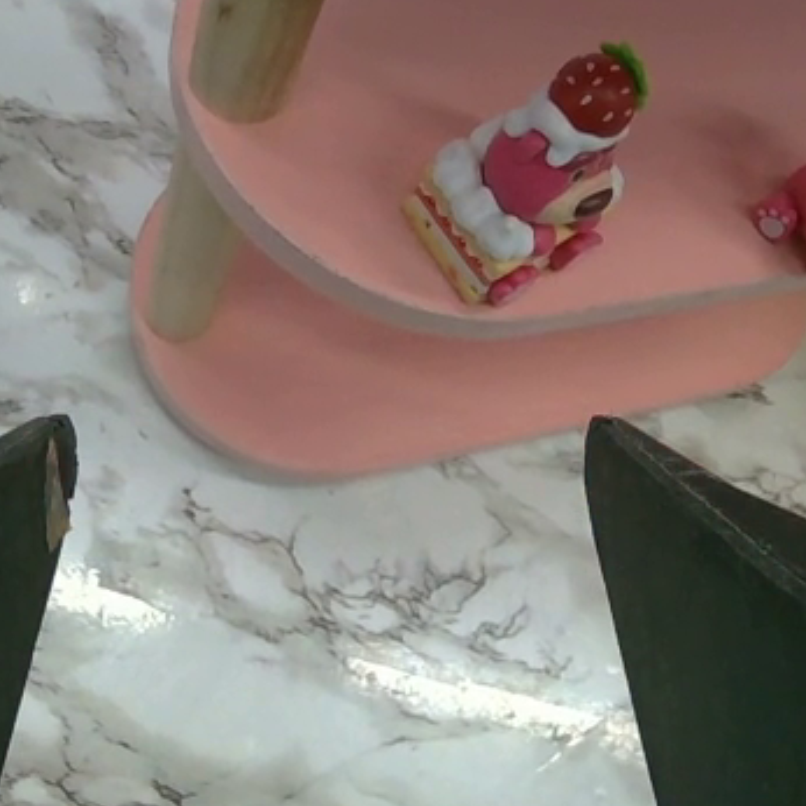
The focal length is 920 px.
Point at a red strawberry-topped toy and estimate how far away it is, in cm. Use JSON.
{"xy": [511, 199], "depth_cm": 23.5}
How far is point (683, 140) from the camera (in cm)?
31.6
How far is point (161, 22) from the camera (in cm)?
51.1
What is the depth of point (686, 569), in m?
0.103
